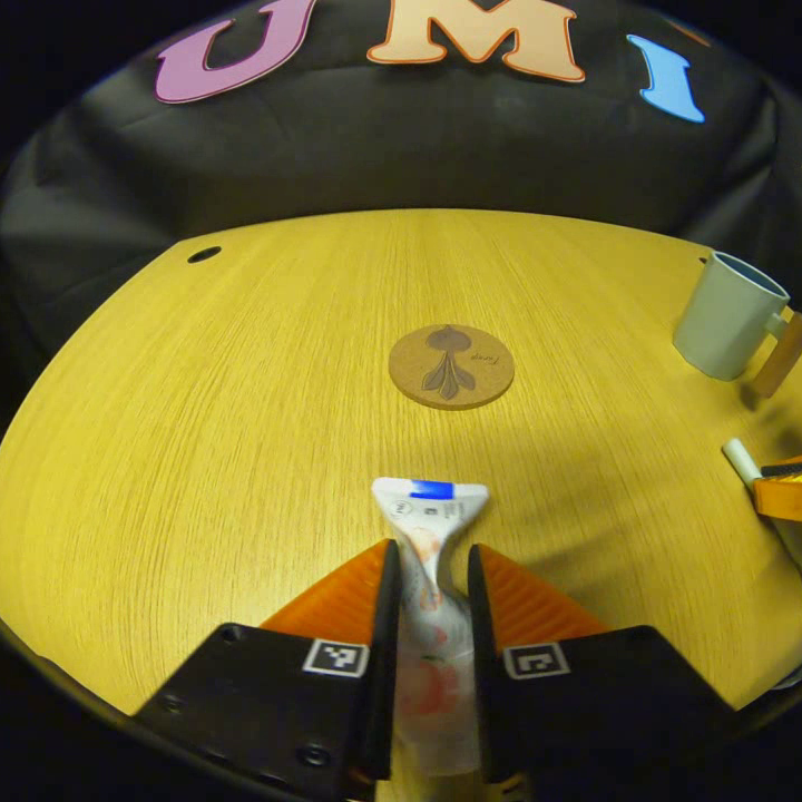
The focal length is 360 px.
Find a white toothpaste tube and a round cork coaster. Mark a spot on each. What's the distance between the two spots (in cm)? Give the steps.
White toothpaste tube: at (430, 508), depth ~ 15.2 cm
Round cork coaster: at (450, 363), depth ~ 23.9 cm
Offset in the image plane ~ 8.5 cm
Depth offset = 23.9 - 15.2 = 8.7 cm
Distance = sqrt(offset in the image plane**2 + depth offset**2) = sqrt(8.5**2 + 8.7**2) = 12.2 cm
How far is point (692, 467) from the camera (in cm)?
18.3
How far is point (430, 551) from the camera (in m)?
0.14
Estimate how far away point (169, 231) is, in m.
0.41
